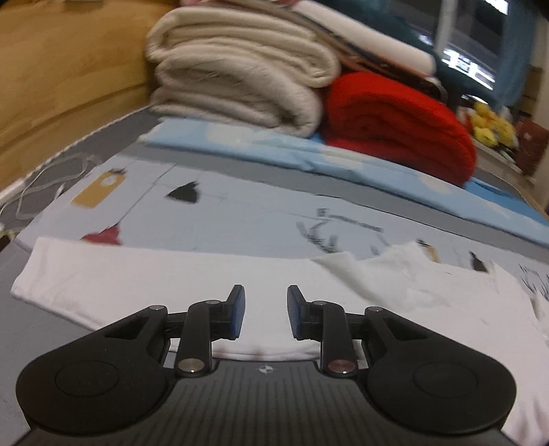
Q: At what distance from the camera does pixel (198, 73) appear in inches?
A: Approx. 24.8 inches.
Q: Based on this photo, what's the distance between the white long-sleeved shirt at (394, 294) and the patterned pale sheet at (240, 213) in inches?
A: Approx. 10.8 inches.
Q: Distance from camera: which is greater, the patterned pale sheet at (240, 213) or the white long-sleeved shirt at (394, 294)?
A: The patterned pale sheet.
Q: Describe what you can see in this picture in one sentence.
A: A white garment with a long sleeve is spread out on a bed with a patterned sheet, with folded beige and red blankets behind it and black gripper fingers in the foreground.
Q: How far off is pixel (123, 144) from whoever took this picture in inches?
A: Approx. 21.6 inches.
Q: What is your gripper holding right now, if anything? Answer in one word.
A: Nothing
